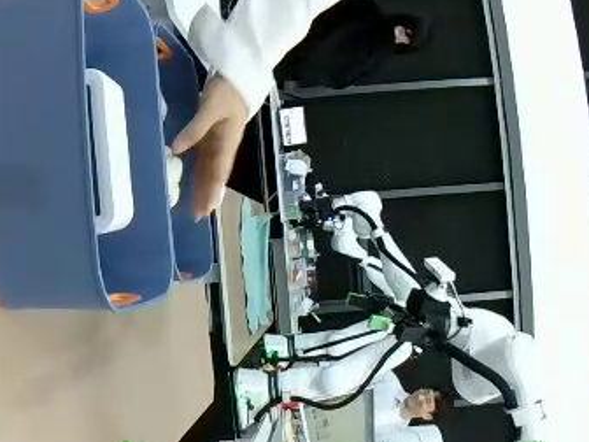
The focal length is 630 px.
Of pixel column 498, row 118 and pixel column 60, row 200, the more distant from the viewpoint is pixel column 498, row 118.
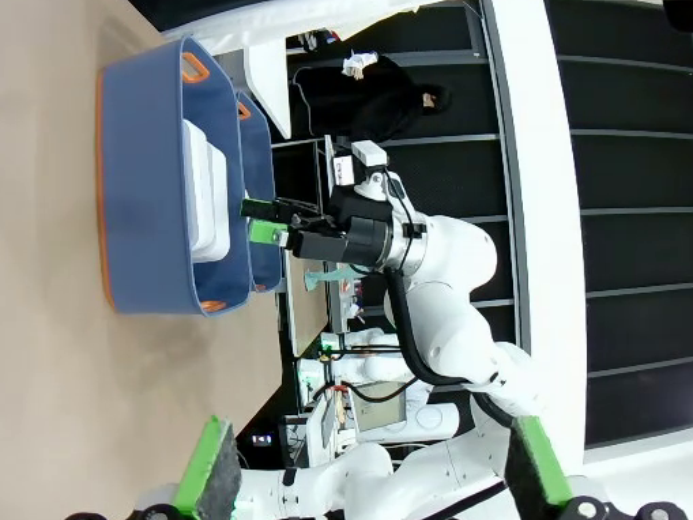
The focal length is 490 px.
Of pixel column 573, row 106 and pixel column 264, row 364, the more distant from the viewpoint is pixel column 573, row 106.
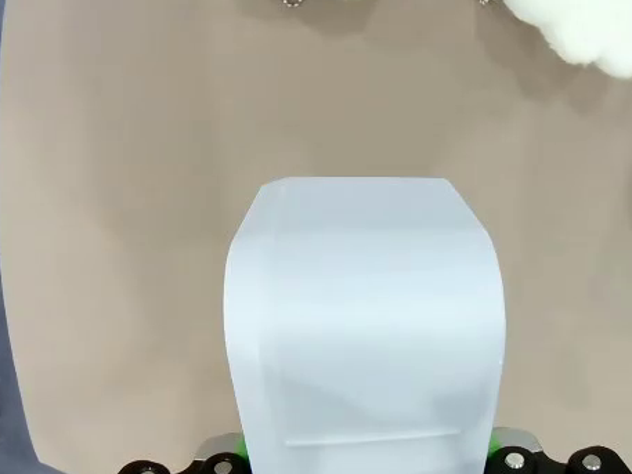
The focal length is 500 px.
Of pixel column 10, row 151 and pixel column 155, row 422, the more distant from the viewpoint is pixel column 155, row 422.
